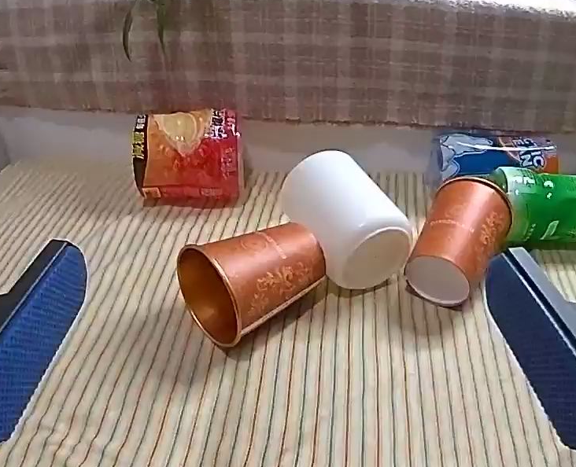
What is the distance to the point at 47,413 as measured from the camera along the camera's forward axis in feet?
0.889

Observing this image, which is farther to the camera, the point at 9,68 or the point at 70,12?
the point at 9,68

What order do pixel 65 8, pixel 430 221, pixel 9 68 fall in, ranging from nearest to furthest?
1. pixel 430 221
2. pixel 65 8
3. pixel 9 68

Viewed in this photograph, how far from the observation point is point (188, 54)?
16.82 inches

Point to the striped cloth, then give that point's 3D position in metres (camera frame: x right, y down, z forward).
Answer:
(319, 440), at (0.019, 0.125, 0.271)

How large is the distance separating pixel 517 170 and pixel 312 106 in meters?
0.201

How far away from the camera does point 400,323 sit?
1.128 ft

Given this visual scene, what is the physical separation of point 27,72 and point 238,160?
0.857 feet

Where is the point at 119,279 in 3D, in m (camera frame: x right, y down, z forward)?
(-0.133, 0.041, 0.371)

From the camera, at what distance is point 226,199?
46.4 cm

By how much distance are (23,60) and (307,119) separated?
0.313m

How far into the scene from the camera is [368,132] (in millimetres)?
466

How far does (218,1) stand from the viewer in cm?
39.5

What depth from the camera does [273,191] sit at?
1.562 feet

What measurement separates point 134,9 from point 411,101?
28.0 cm

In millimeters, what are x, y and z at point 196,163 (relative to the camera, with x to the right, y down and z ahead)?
(-80, -59, 414)

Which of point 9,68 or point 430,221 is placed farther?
point 9,68

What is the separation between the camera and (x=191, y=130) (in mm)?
415
